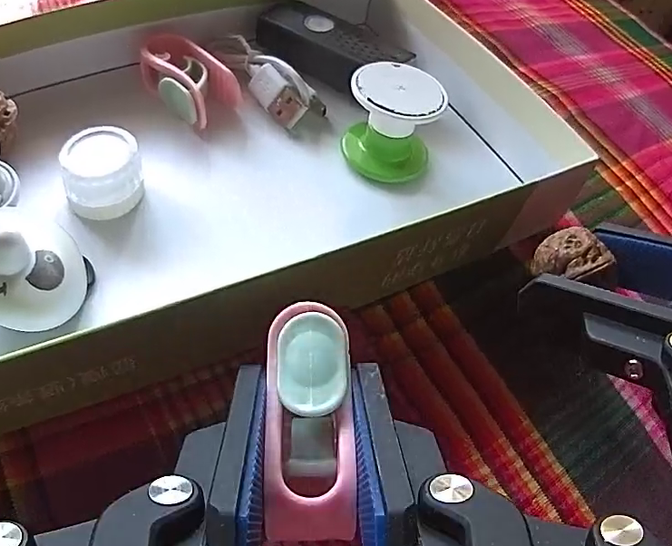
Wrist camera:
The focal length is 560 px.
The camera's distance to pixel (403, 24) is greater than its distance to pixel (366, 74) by 2.2 in.
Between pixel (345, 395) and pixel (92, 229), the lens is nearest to pixel (345, 395).
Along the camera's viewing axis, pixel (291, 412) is 4.2 in out.
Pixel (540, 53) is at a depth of 11.3 in.
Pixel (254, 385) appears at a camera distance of 4.3 in.
